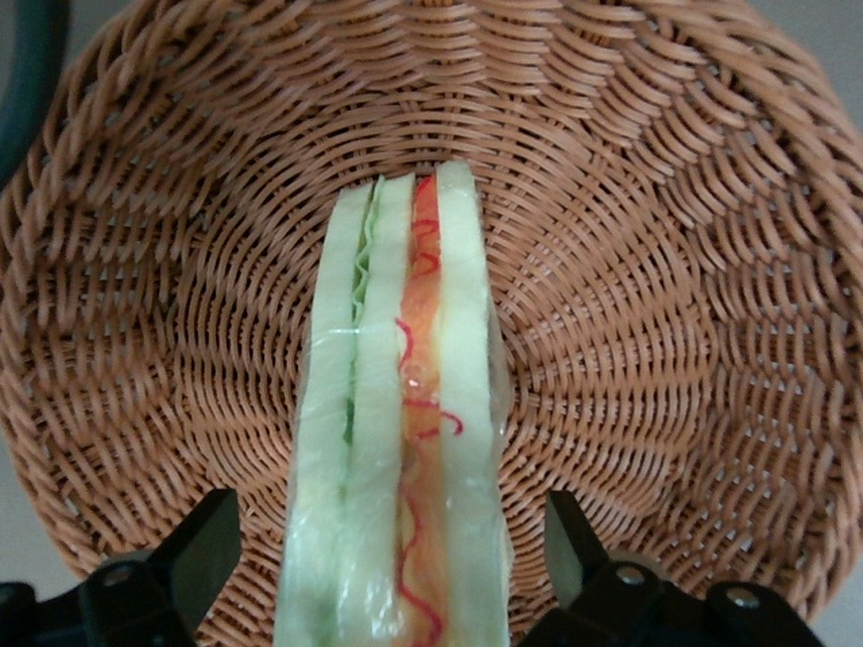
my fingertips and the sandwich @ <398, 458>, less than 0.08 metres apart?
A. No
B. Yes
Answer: B
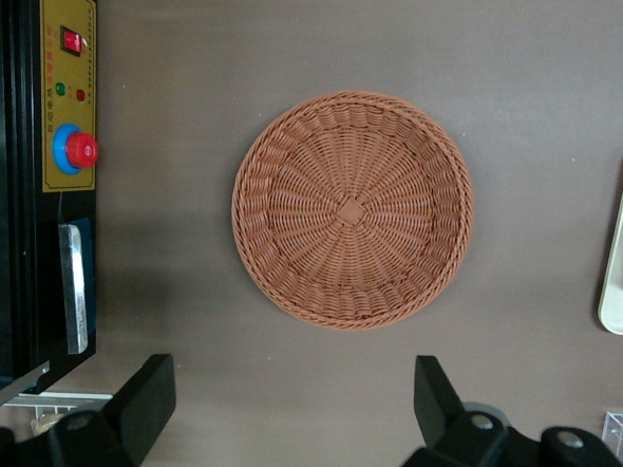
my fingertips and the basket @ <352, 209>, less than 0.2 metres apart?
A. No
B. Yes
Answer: A
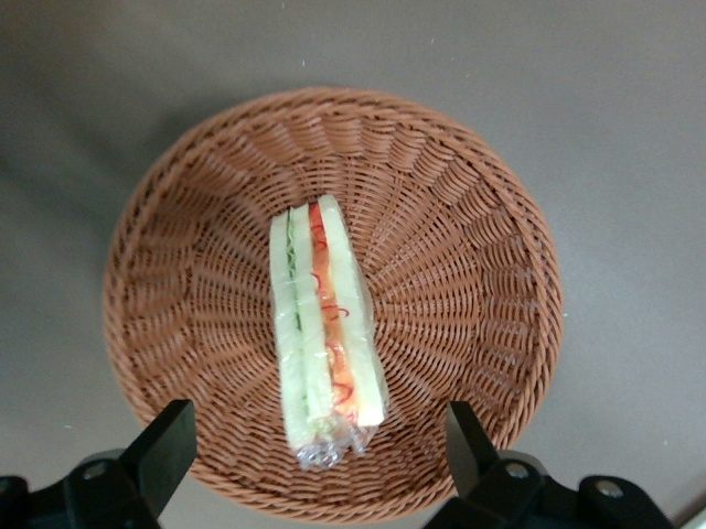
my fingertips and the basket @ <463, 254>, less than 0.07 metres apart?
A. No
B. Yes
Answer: A
